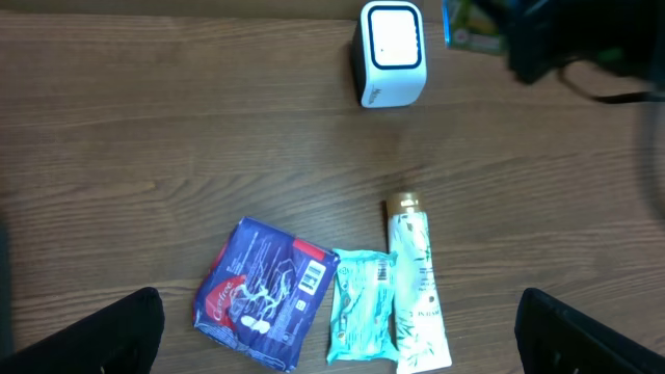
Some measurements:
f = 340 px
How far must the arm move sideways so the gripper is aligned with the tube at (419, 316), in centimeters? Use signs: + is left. -9.9
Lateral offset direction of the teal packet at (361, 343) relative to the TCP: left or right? right
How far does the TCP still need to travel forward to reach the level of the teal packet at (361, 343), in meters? 0.191
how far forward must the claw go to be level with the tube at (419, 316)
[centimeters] 21.4
